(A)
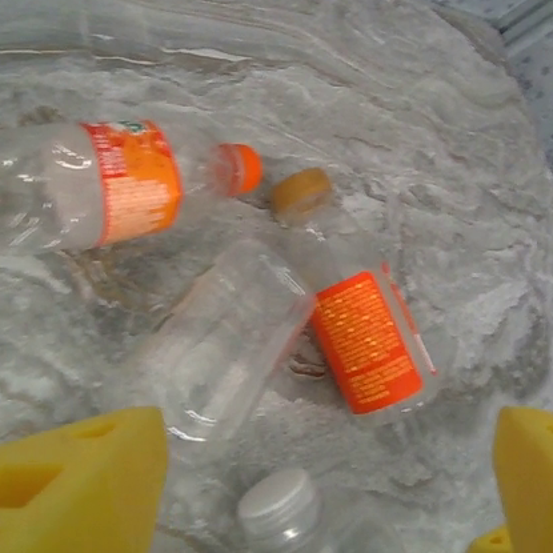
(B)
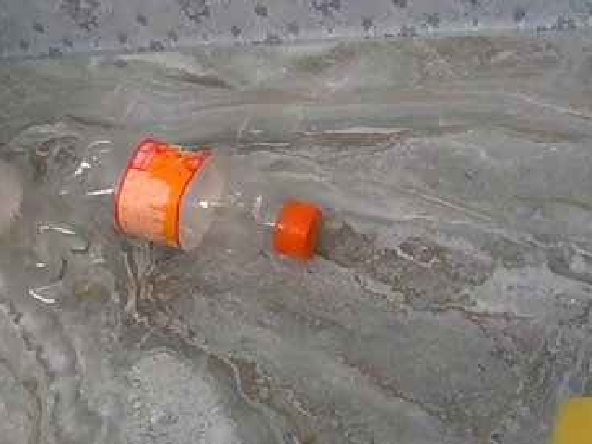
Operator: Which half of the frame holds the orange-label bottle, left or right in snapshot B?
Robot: left
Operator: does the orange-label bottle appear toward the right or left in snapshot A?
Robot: right
